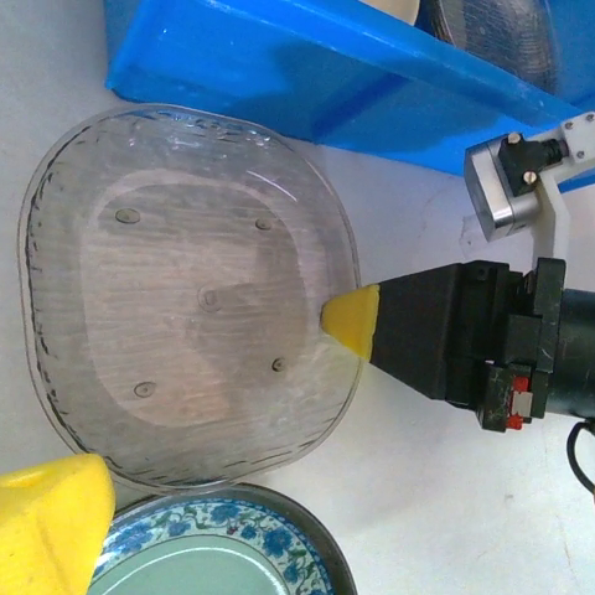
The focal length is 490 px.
Prompt: Does aligning the hand with the teal-patterned plate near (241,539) involve moving right?
Response: no

Prompt: Determine the left-right offset of the bright-blue plastic bin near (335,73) from the fingertips. Use a full sentence.
Response: The lateral offset of the bright-blue plastic bin from the gripper fingertips is 0.006m left.

Prompt: Distance of the teal-patterned plate from the lens? Tell me briefly.
Response: The teal-patterned plate sits 0.191m from the camera.

